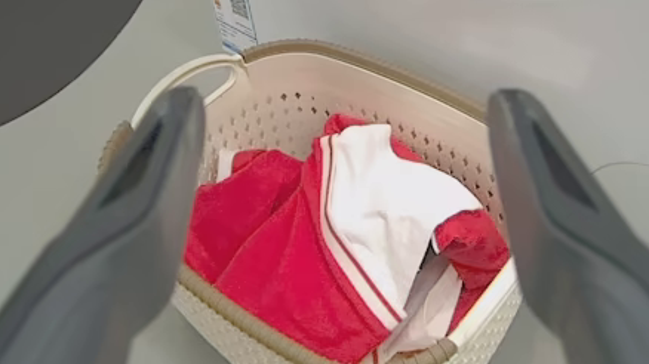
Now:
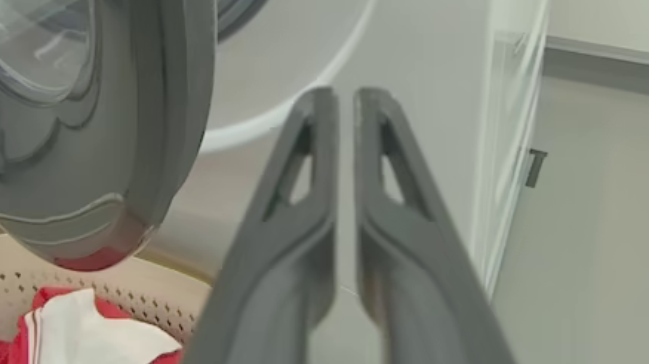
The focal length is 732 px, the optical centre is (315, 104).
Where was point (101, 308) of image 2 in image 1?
[395, 147]
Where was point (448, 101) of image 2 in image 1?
out of view
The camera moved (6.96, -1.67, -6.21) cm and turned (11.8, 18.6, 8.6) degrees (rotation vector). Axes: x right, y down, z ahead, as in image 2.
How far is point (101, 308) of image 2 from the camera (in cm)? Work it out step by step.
Same point in image 1: (395, 147)
Lens distortion: small
Without the rotation = (395, 147) rotated by (-11.8, -18.6, -8.6) degrees = (171, 310)
Disparity in x = 171 - 101 = 70 px
Pixels from centre = 171 - 315 = -144 px
Depth = (focal length * move right - pixels from centre * move ahead) / disparity = (732 * 6.96 - (-144) * (-6.21)) / 70 = (5094.72 - 894.24) / 70 = 4200.48 / 70 = 60.0 cm
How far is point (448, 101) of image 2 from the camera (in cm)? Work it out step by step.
Same point in image 1: out of view, so can't triangulate
Depth: about 45.6 cm
